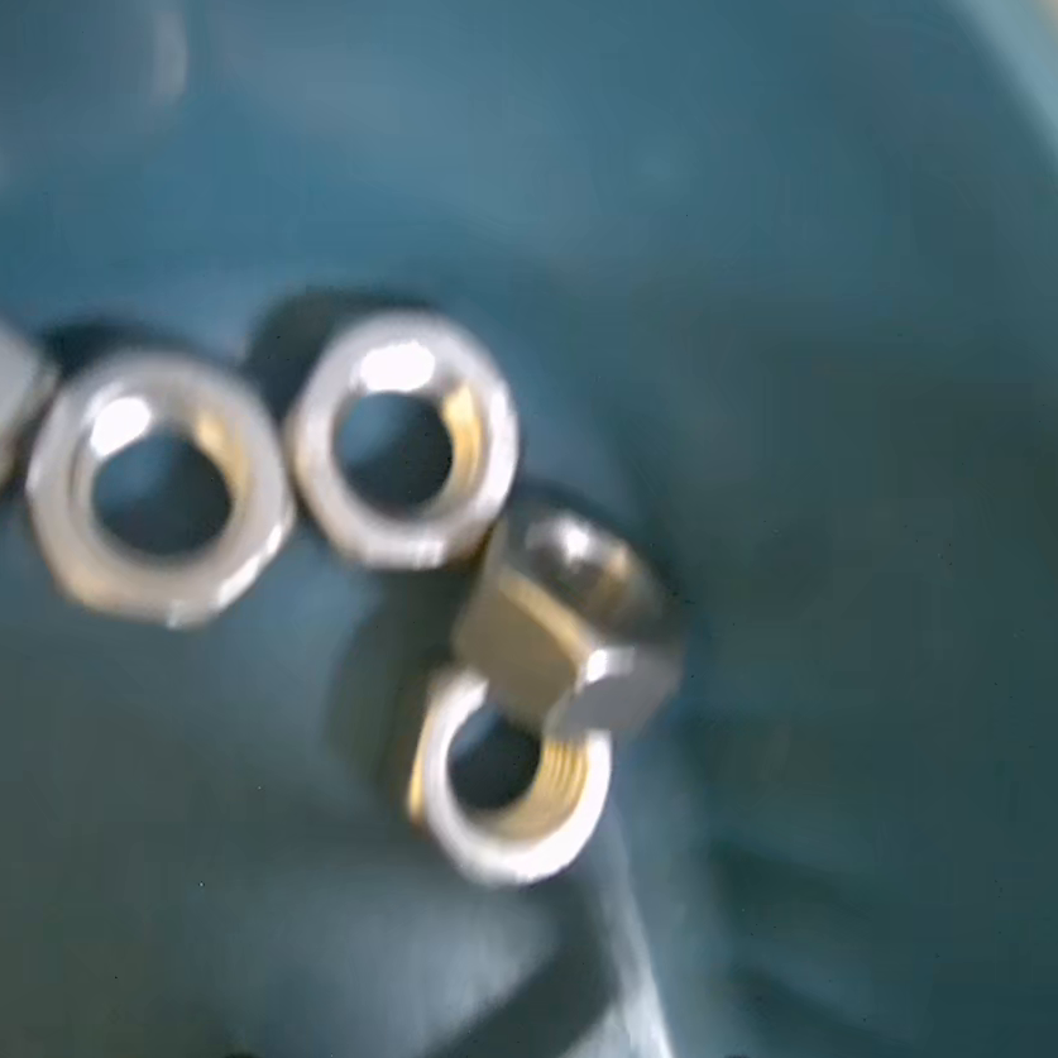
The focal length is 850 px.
What's the small hex nut near (573,626)'s width (mm)?
Best guess: 24 millimeters.
For this image, determine the depth of the small hex nut near (573,626). In mm, please.
The camera is 86 millimeters from the small hex nut near (573,626).
